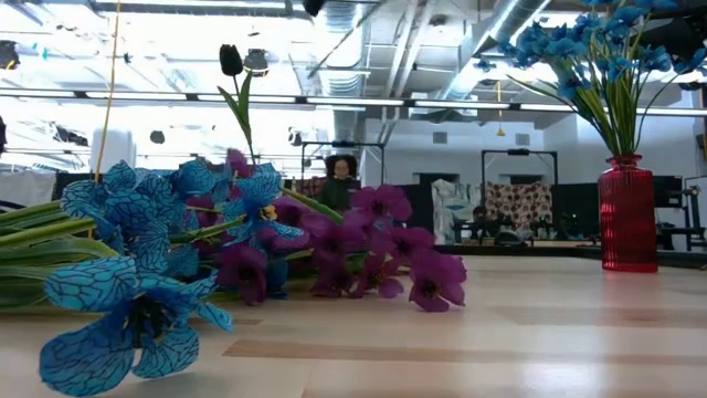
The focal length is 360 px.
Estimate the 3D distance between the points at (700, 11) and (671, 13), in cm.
2.5
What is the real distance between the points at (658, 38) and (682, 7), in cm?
5.9
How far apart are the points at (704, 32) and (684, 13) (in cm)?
8.0
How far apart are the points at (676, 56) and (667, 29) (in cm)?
6.7
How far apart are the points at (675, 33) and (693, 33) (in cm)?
1.9
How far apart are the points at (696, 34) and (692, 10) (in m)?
0.08
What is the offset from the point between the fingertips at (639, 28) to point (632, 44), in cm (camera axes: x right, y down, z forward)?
0.7, 1.2, 1.9
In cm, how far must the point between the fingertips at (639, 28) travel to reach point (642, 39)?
2.6
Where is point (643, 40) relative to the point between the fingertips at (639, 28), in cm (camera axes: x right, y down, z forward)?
1.9, 0.7, 1.7
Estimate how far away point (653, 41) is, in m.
0.45
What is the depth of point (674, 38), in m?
0.44
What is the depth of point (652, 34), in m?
0.45
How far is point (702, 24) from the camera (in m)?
0.44
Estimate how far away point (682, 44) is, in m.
0.44
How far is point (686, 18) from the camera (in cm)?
45.1
